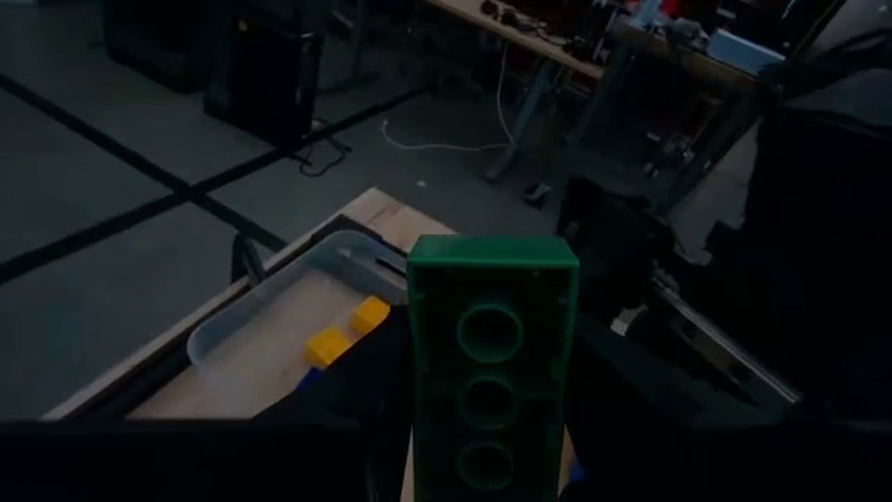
Should the TCP slide left or right to align with the yellow brick at <326, 346>?
left
in gripper frame, up/down to the yellow brick at <326, 346>? Measure in centimetres. Number only. Count up as positive.
-15.6
From the tips of the fingers, how far forward along the approach axis is the yellow brick at <326, 346>? Measure in centimetres. Number only.
25.0
Which vertical adjustment, up or down in the camera picture, aims the jaws straight at the green brick at <494, 285>?
up
